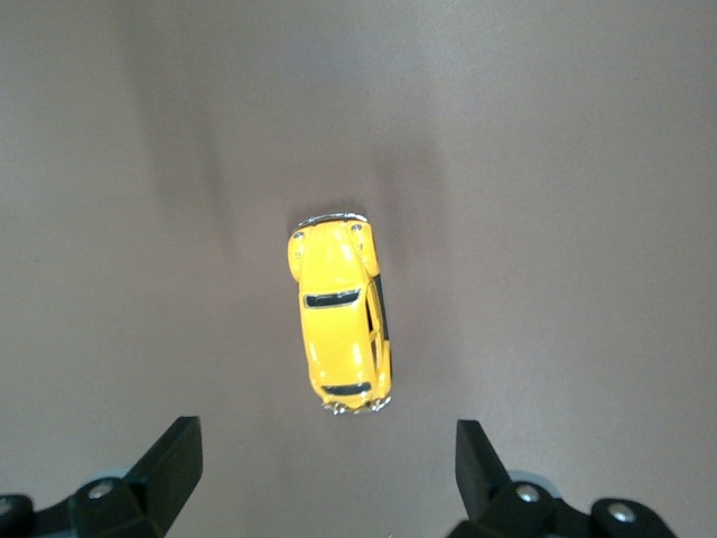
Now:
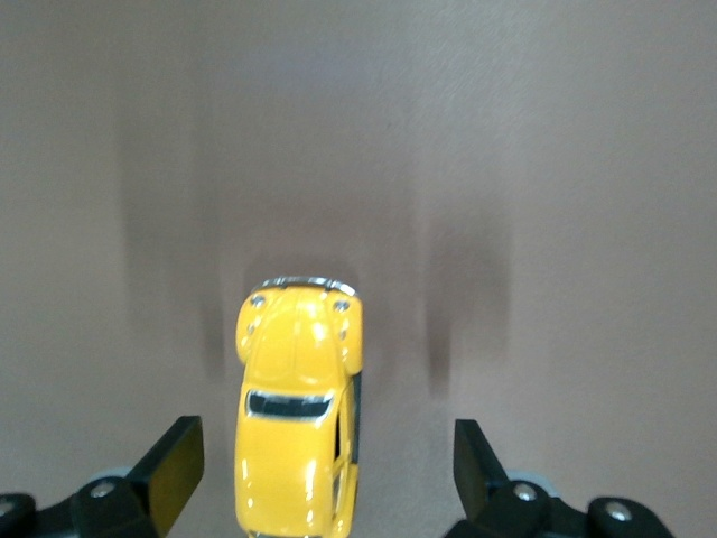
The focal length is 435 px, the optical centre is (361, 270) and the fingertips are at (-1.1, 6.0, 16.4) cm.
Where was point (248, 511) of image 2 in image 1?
[320, 378]
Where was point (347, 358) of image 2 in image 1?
[367, 264]
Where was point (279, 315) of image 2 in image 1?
[315, 242]
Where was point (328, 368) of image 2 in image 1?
[354, 270]
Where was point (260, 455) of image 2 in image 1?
[320, 334]
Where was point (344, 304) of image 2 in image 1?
[358, 226]
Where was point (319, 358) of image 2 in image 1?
[347, 265]
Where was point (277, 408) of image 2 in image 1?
[325, 301]
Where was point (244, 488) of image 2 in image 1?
[315, 366]
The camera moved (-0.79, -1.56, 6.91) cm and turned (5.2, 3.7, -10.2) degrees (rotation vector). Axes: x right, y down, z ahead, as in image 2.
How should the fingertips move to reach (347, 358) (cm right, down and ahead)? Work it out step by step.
Same point in image 1: (367, 264)
Lens distortion: small
Without the rotation = (367, 264) rotated by (-5.2, -3.7, 10.2) degrees = (336, 302)
Disparity in y = 302 - 358 = -56 px
Pixels from centre = 302 - 270 = 32 px
Depth = (focal length * move down - pixels from centre * move ahead) / disparity = (435 * (-1.56) - 32 * 6.91) / (-56) = (-678.6 - 221.12) / (-56) = -899.72 / (-56) = 16.1 cm
Right of the camera = (x - centre x) * depth / focal length = (347 - 361) * 16.1 / 435 = -0.5 cm
Down from the camera = (y - centre y) * depth / focal length = (358 - 270) * 16.1 / 435 = 3.3 cm
From the fingertips = (right, down, depth) - fingertips = (-0.5, 3.3, 16.1) - (-1.1, 6.0, 16.4) = (0.6, -2.7, -0.3) cm
Between the fingers? no
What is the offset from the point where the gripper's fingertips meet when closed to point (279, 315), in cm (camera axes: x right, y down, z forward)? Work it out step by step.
Same point in image 1: (315, 242)
Lens distortion: small
Without the rotation = (315, 242) rotated by (-5.2, -3.7, 10.2) degrees = (289, 271)
Disparity in y = 271 - 315 = -44 px
Pixels from centre = 271 - 270 = 1 px
Depth = (focal length * move down - pixels from centre * move ahead) / disparity = (435 * (-1.56) - 1 * 6.91) / (-44) = (-678.6 - 6.91) / (-44) = -685.51 / (-44) = 15.6 cm
Right of the camera = (x - centre x) * depth / focal length = (279 - 361) * 15.6 / 435 = -2.9 cm
Down from the camera = (y - centre y) * depth / focal length = (315 - 270) * 15.6 / 435 = 1.6 cm
From the fingertips = (right, down, depth) - fingertips = (-2.9, 1.6, 15.6) - (-1.1, 6.0, 16.4) = (-1.8, -4.4, -0.8) cm
Between the fingers? no
